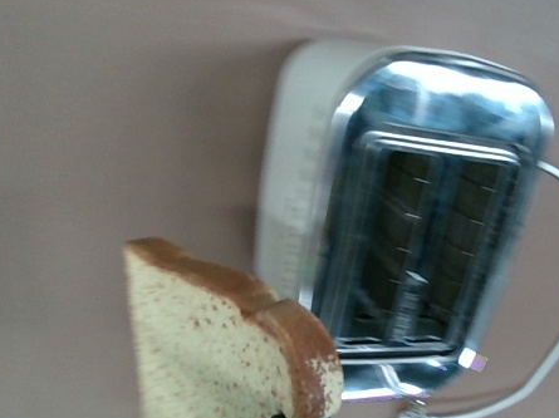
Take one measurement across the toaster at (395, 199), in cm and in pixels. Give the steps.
Actual size ≈ 24.4 cm
Edge pixels: (356, 399), (426, 49)
Size in the image = √((426 − 356)² + (399 − 49)²) = 357 px
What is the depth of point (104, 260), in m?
0.442
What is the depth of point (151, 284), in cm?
20.7
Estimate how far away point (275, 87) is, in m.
0.424
